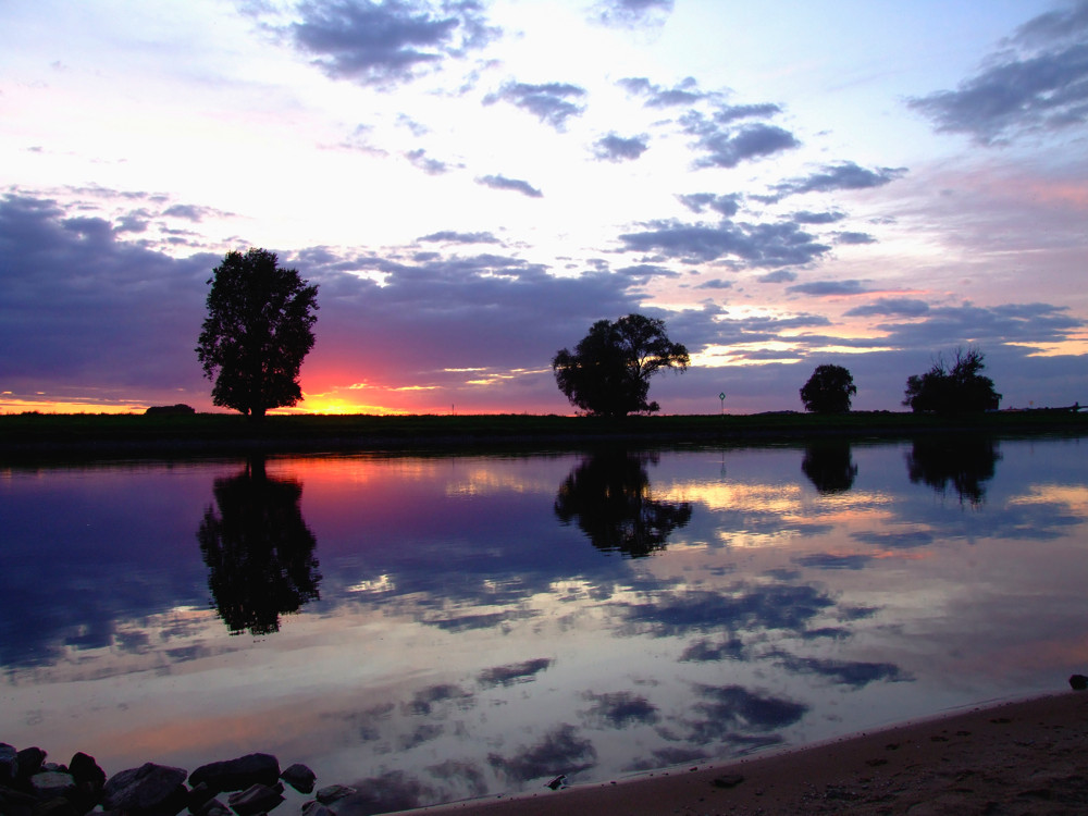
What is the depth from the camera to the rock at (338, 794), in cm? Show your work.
Opposite edges: (316, 801), (353, 787)
True size across the line of sight ~ 32.2 cm
Size in the image = sqrt((353 - 316)**2 + (801 - 787)**2) = 40 px
Focal length ~ 740 px
Distance = focal length * true size / size in the image = 740 * 32.2 / 40 = 595.7 cm
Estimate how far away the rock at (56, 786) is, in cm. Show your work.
Opposite edges: (32, 786), (74, 782)
True size across the line of sight ~ 34.1 cm
Size in the image = sqrt((74 - 32)**2 + (786 - 782)**2) = 42 px
Distance = focal length * true size / size in the image = 740 * 34.1 / 42 = 600.8 cm
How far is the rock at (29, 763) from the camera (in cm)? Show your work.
Opposite edges: (27, 747), (27, 779)
True size across the line of sight ~ 26.4 cm
Size in the image = 779 - 747 = 32 px
Distance = focal length * true size / size in the image = 740 * 26.4 / 32 = 610.5 cm
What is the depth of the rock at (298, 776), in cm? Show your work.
Opposite edges: (284, 769), (313, 790)
True size across the line of sight ~ 30.4 cm
Size in the image = sqrt((313 - 284)**2 + (790 - 769)**2) = 36 px
Distance = focal length * true size / size in the image = 740 * 30.4 / 36 = 624.9 cm
